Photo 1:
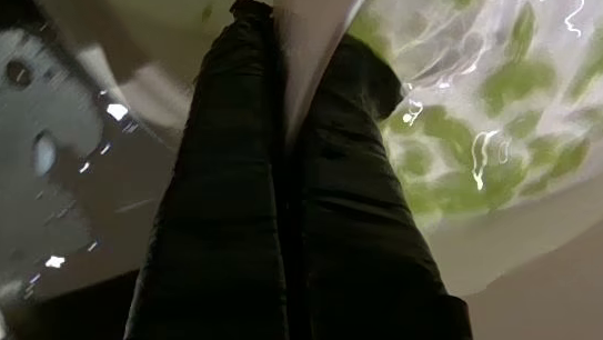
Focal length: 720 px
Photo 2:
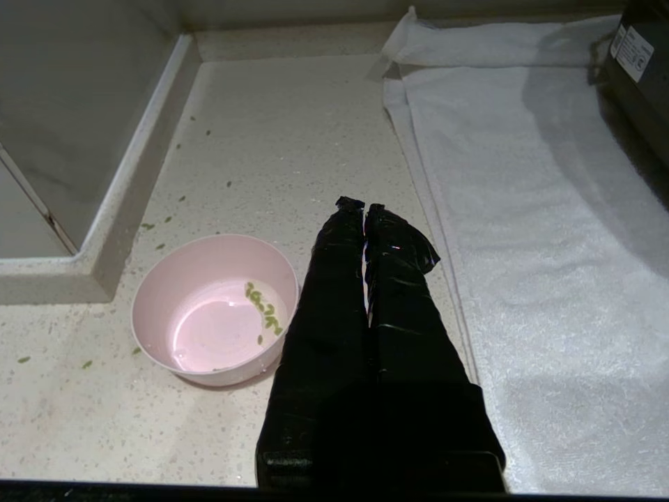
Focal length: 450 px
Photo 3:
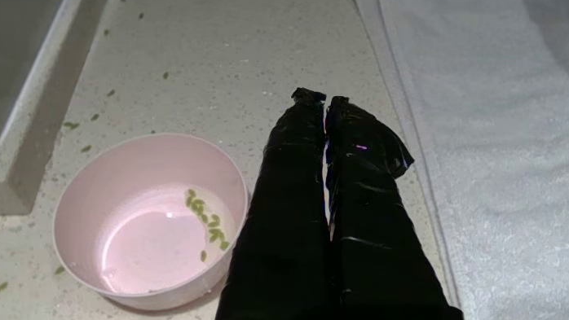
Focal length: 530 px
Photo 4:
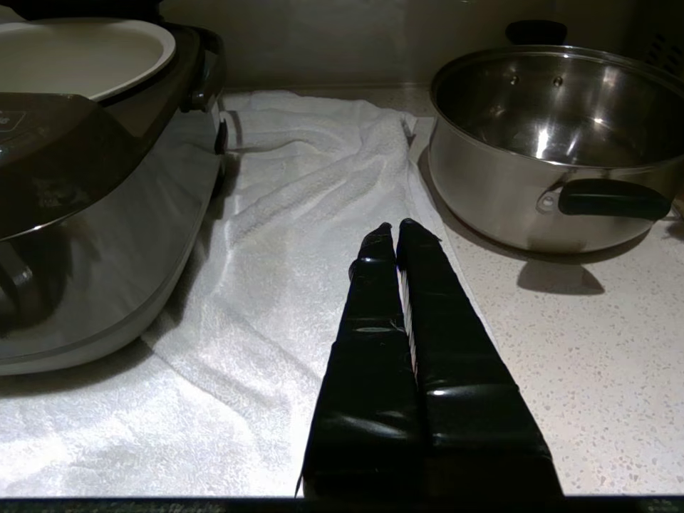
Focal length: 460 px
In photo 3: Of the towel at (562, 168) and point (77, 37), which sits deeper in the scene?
Point (77, 37).
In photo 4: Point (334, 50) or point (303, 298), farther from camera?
Point (334, 50).
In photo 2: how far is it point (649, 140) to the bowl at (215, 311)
40.9 cm.
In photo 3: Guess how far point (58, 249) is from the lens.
30.8 cm.
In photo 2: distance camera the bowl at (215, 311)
35.8 cm.
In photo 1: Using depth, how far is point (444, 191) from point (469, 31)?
4.4 cm.
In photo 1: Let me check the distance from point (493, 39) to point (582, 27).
2.2 cm.
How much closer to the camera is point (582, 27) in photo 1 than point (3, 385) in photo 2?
14.6 cm.
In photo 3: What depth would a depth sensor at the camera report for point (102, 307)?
32.6 cm.
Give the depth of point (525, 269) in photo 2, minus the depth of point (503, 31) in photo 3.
-8.9 cm.
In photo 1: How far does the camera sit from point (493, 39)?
17.7 cm.
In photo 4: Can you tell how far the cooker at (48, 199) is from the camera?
24.1 cm.
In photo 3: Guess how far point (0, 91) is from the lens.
36.6 cm.
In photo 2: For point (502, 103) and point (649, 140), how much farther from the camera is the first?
9.6 cm.
